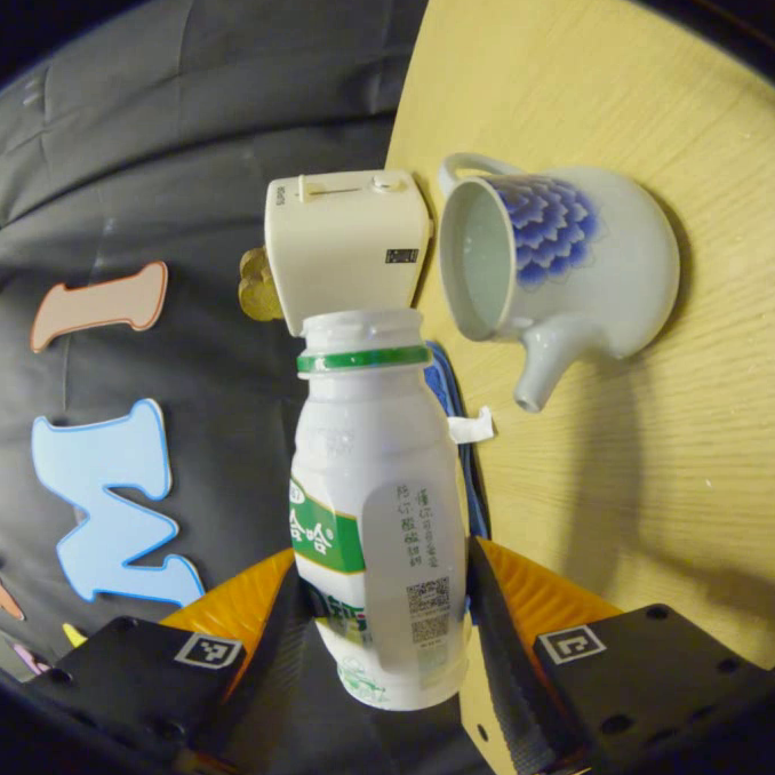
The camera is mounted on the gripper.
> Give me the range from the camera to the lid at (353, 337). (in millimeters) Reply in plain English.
The z-distance from the camera to the lid at (353, 337) is 91 millimeters.
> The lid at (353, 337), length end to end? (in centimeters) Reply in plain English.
In the real world, the longest dimension of the lid at (353, 337) is about 3.0 centimeters.
